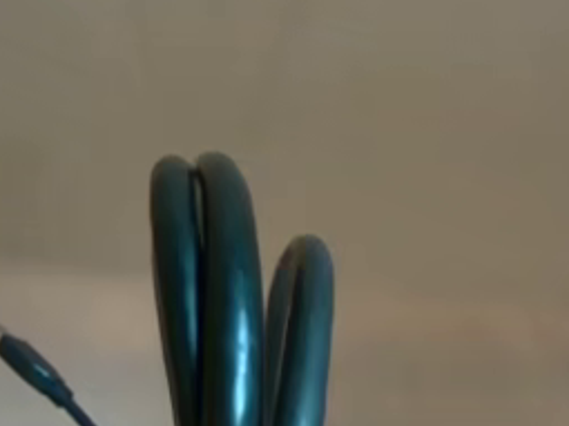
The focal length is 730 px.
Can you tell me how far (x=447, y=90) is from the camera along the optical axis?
1.928 ft

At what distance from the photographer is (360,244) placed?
715 millimetres

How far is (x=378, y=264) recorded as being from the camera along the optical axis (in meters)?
0.746

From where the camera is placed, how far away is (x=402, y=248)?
0.737m

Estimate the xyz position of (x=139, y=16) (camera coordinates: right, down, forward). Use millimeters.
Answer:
(-92, -123, 466)

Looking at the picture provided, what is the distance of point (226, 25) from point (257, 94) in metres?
0.066

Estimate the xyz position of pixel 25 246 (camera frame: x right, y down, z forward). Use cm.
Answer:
(-21.7, 2.8, 59.5)

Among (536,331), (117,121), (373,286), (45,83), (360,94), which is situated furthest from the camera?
(536,331)

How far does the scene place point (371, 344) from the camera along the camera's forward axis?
71.7 centimetres

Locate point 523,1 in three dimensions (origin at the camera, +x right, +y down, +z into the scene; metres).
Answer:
(0.168, -0.149, 0.540)

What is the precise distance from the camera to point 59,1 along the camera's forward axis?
442 millimetres

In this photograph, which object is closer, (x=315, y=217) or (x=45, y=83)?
(x=45, y=83)

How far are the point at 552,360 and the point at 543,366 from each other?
2.0 centimetres

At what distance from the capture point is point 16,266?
0.608 m

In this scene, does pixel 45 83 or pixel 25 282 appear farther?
pixel 25 282

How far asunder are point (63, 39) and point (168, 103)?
0.089m

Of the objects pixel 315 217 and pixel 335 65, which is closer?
pixel 335 65

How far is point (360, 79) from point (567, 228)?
0.362 m

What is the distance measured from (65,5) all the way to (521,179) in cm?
45.0

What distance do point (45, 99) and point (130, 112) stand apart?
0.196 ft

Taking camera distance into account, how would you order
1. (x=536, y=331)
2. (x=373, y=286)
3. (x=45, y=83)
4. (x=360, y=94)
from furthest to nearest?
1. (x=536, y=331)
2. (x=373, y=286)
3. (x=360, y=94)
4. (x=45, y=83)

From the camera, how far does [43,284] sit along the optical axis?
1.996 ft

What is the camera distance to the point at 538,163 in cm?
69.4
